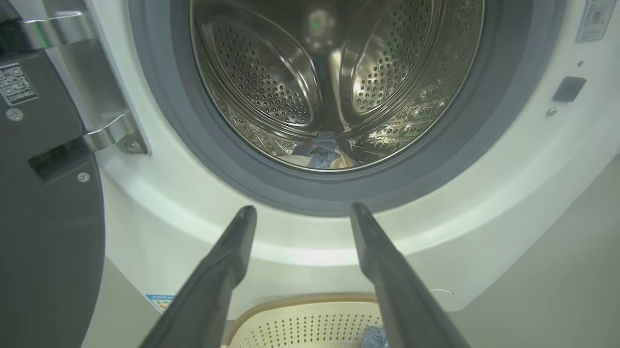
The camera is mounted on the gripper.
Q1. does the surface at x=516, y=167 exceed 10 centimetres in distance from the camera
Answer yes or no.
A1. yes

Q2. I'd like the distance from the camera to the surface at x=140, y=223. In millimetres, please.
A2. 252 millimetres

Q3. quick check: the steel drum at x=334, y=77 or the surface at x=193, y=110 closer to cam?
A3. the surface at x=193, y=110

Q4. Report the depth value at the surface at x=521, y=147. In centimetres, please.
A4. 23.2 centimetres

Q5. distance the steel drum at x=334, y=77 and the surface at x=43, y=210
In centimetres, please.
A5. 45.7 centimetres

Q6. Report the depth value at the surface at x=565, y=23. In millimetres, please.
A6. 164 millimetres

